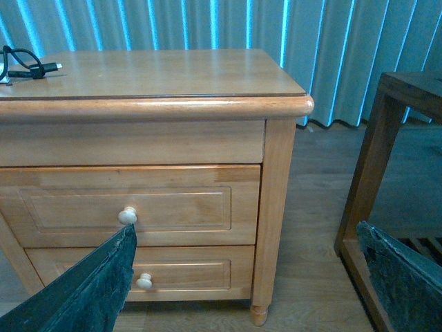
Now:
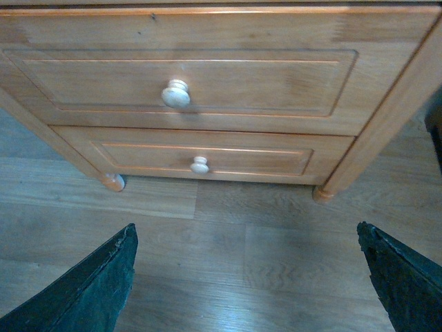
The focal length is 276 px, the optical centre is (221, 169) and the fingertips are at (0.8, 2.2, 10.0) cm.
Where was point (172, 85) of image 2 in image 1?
[126, 209]
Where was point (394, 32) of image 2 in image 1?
[243, 176]
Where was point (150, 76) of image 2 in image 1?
[113, 205]
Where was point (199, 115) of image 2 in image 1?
[143, 233]
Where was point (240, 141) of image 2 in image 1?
[175, 255]
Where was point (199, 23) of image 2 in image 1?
[143, 173]
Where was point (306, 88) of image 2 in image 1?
[209, 209]
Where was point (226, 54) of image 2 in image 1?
[159, 190]
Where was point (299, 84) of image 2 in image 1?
[204, 207]
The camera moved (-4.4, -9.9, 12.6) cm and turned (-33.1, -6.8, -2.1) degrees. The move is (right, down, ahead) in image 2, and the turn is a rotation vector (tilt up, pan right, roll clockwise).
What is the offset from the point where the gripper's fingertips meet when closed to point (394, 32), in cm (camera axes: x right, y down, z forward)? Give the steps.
Same point in image 1: (243, 176)
Lens distortion: small
With the camera's turn undone = (243, 176) rotated by (33.1, 6.8, 2.1) degrees = (287, -1)
Shift in x = 287 − 394 = -107 px
Pixels from centre = 287 − 221 = 66 px
Depth = (focal length × move right − pixels from centre × move ahead) ÷ shift = (276 × (-4.4) − 66 × 12.6) ÷ (-107) = (-1214.4 − 831.6) ÷ (-107) = -2046 ÷ (-107) = 19.1 cm
Right of the camera ≈ 12.1 cm
Down from the camera ≈ -9.6 cm
From the fingertips = (right, down, depth) − fingertips = (12.1, -9.6, 19.1) − (0.8, 2.2, 10.0) = (11.3, -11.8, 9.1) cm
Would the fingertips close on that exact spot? no
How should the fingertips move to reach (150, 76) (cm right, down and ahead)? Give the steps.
Same point in image 1: (113, 205)
Lens distortion: small
With the camera's turn undone = (113, 205) rotated by (33.1, 6.8, 2.1) degrees = (143, 34)
Shift in y = 34 − 76 = -42 px
Pixels from centre = 34 − 169 = -135 px
Depth = (focal length × move down − pixels from centre × move ahead) ÷ shift = (276 × (-9.9) − (-135) × 12.6) ÷ (-42) = (-2732.4 − (-1701)) ÷ (-42) = -1031.4 ÷ (-42) = 24.6 cm
Right of the camera = (x − centre x) × depth ÷ focal length = (150 − 221) × 24.6 ÷ 276 = -6.3 cm
Down from the camera = (y − centre y) × depth ÷ focal length = (76 − 169) × 24.6 ÷ 276 = -8.3 cm
From the fingertips = (right, down, depth) − fingertips = (-6.3, -8.3, 24.6) − (0.8, 2.2, 10.0) = (-7.1, -10.5, 14.6) cm
Would the fingertips close on that exact spot? no
